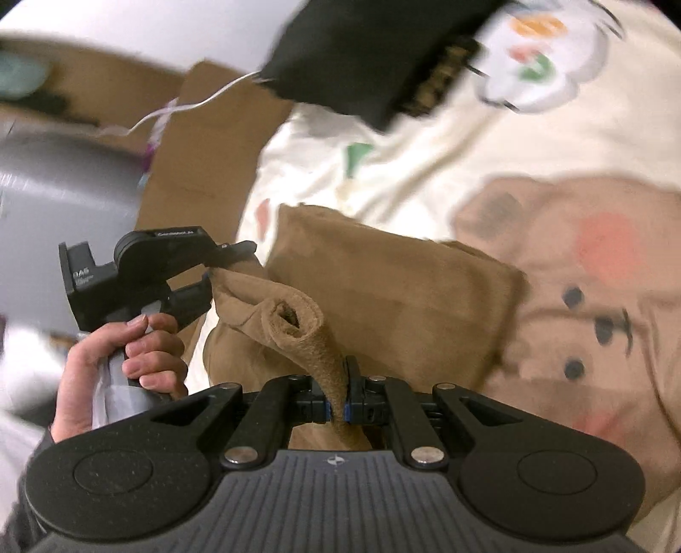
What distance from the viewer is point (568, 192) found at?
0.138 meters

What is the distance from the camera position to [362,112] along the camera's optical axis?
264 mm

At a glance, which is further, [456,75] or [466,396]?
[456,75]

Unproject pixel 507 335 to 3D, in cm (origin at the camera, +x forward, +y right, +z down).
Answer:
(15.2, 8.9, 2.5)

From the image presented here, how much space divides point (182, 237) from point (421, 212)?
0.189 meters

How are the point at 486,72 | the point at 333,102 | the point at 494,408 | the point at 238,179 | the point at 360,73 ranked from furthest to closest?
the point at 238,179, the point at 333,102, the point at 360,73, the point at 486,72, the point at 494,408

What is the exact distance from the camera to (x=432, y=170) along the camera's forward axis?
22.4cm

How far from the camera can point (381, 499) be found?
4.7cm

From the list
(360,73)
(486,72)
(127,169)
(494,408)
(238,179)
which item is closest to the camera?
(494,408)

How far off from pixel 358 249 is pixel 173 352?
162 mm

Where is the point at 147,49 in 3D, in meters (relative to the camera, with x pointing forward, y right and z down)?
(0.341, -0.323, -0.401)

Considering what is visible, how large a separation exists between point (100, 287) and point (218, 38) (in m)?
0.467

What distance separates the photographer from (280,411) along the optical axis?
0.253ft

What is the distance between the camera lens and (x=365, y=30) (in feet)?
0.706

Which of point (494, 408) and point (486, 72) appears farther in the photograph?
point (486, 72)

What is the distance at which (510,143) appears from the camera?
0.567 feet

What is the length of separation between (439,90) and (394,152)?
2.76 inches

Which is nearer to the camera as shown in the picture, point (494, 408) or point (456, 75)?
point (494, 408)

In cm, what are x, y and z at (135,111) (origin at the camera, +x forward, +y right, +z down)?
(61.0, -53.9, -46.9)

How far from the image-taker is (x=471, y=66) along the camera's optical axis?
196 millimetres

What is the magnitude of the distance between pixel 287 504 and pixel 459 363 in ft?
0.461

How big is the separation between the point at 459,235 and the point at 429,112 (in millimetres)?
113

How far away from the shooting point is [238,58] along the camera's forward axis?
417mm
